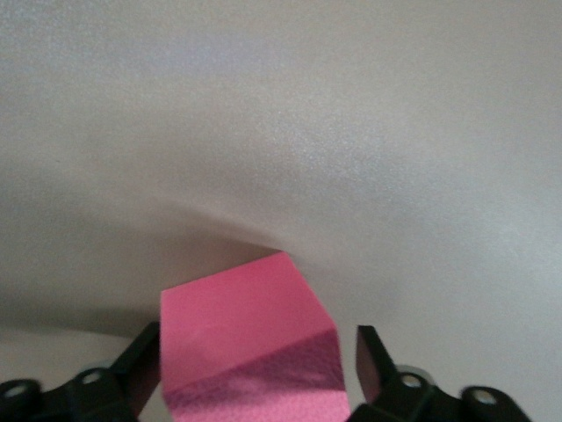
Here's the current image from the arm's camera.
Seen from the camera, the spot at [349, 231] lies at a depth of 0.174 m.
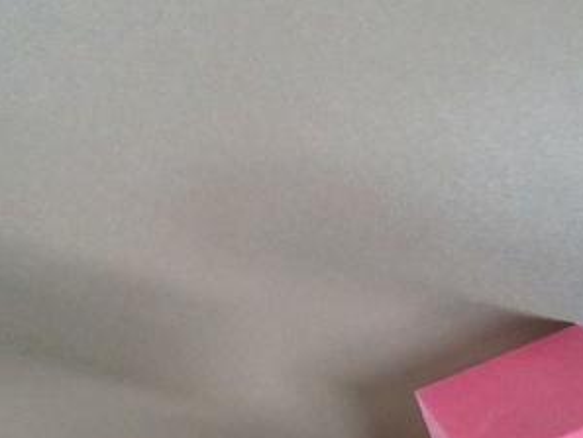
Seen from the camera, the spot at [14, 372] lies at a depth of 0.241 m.
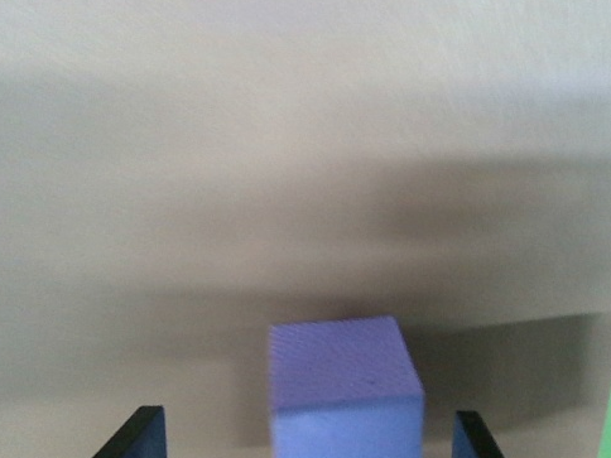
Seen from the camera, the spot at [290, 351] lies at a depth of 0.207 m.
